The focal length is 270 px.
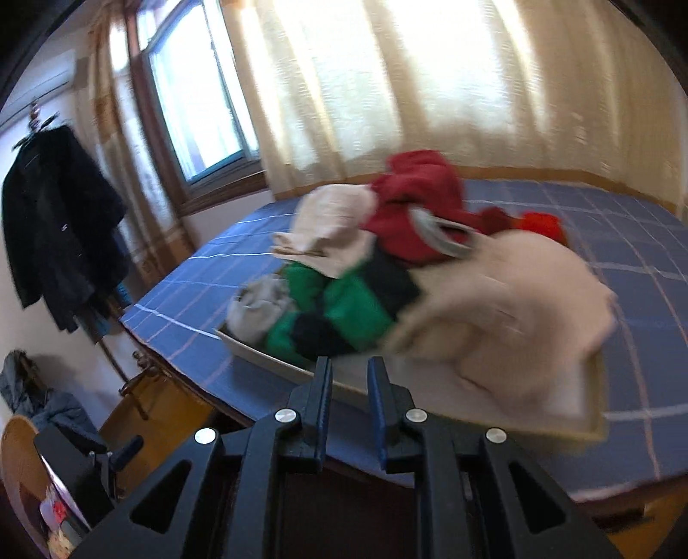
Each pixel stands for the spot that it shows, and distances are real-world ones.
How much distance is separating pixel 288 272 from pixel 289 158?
1.890 ft

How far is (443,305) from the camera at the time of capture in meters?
0.143

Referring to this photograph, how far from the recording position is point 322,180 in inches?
26.41

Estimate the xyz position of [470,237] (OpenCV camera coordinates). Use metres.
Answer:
(0.076, -0.037, 0.149)

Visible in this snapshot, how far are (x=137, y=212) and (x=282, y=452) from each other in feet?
4.965

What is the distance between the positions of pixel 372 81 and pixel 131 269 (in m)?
1.466

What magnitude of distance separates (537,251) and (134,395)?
1724 mm

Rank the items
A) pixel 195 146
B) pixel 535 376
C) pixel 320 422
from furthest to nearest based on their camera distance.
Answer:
pixel 195 146
pixel 535 376
pixel 320 422

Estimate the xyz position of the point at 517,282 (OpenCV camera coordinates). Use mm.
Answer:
(98, -8, 130)

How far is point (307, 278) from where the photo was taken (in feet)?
0.749

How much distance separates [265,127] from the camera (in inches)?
23.78

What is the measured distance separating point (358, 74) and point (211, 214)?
2.917ft

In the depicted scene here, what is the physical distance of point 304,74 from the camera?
0.456 m

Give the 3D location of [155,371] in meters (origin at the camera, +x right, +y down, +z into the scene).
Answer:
(-1.011, 0.396, 1.090)

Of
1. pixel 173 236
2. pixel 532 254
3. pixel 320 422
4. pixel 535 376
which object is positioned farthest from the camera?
pixel 173 236

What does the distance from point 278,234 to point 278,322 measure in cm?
9.6

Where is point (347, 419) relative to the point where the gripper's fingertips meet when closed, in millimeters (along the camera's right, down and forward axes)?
(-1, 43, 29)

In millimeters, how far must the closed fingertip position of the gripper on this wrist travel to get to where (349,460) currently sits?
60

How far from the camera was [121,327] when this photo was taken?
39.9 cm

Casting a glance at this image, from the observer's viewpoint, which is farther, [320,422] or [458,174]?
[458,174]

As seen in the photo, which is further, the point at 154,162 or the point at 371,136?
the point at 154,162

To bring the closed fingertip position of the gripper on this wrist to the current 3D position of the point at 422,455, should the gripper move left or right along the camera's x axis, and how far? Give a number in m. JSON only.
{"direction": "right", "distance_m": 0.019}

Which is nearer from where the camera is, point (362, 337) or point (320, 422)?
point (320, 422)

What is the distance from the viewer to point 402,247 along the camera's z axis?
0.163 metres

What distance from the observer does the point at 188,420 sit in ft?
3.476

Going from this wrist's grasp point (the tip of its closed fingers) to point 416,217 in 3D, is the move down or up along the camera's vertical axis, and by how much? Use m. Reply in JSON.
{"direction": "up", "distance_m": 0.087}

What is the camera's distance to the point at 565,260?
127mm
